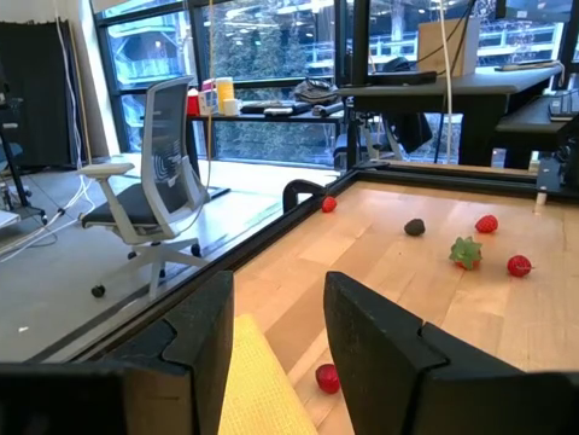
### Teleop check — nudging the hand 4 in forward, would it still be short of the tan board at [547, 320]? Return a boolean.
true

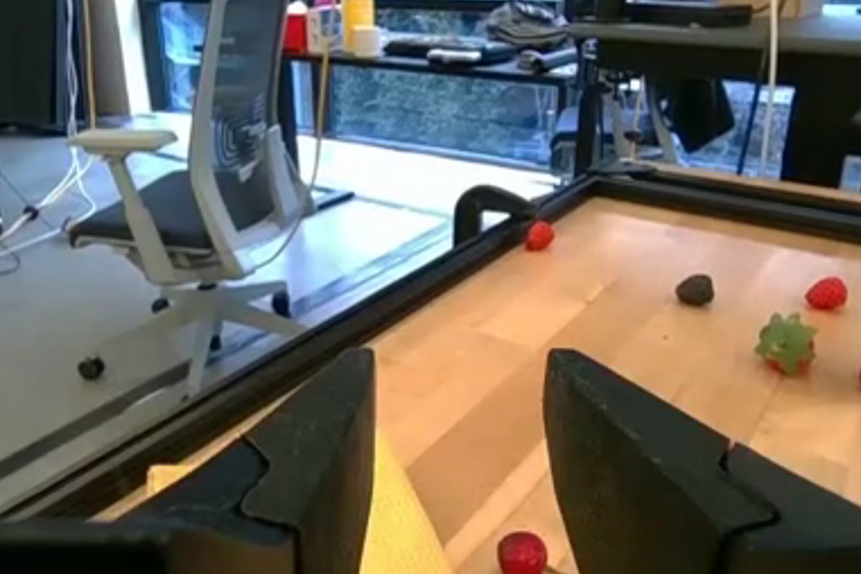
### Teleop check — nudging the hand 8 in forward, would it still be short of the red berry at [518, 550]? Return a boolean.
false

